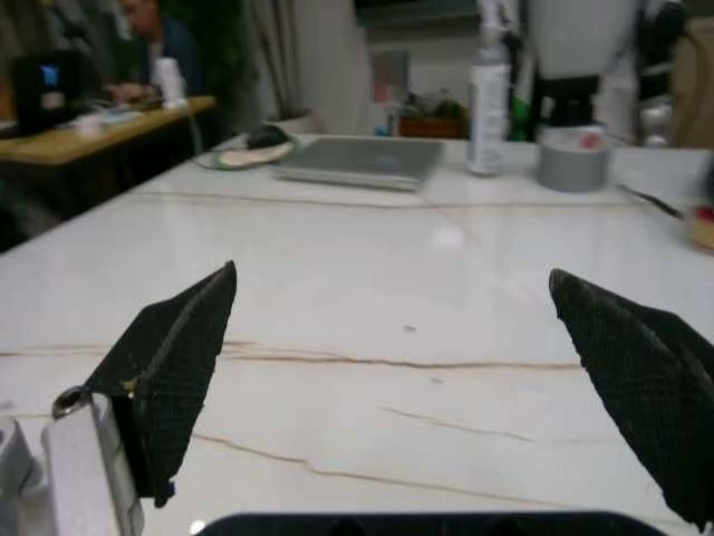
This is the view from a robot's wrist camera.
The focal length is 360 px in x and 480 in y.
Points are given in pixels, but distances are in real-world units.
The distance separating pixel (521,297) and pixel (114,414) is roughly 38.3cm.
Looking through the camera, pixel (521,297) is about 38.1cm away.
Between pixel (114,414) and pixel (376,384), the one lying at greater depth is pixel (376,384).
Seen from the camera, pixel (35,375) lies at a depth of 37.5cm.
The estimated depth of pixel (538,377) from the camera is 30.3cm.
